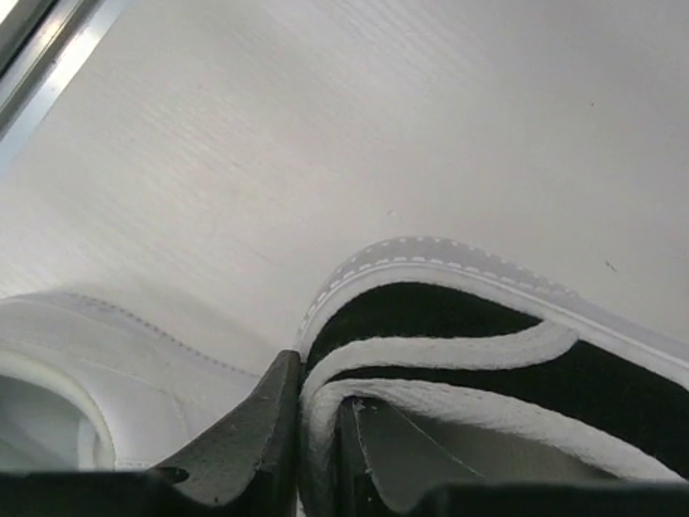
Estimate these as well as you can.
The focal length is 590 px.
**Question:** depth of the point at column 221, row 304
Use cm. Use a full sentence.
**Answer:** Seen from the camera, the point at column 221, row 304 lies at a depth of 29.4 cm.

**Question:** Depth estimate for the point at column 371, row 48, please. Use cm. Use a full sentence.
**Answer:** The point at column 371, row 48 has a depth from the camera of 29.7 cm.

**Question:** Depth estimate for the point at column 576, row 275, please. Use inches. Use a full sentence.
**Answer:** The camera is separated from the point at column 576, row 275 by 11.9 in.

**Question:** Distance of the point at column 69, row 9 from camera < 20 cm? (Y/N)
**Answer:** N

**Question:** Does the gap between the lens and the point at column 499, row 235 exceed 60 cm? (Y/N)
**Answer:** N

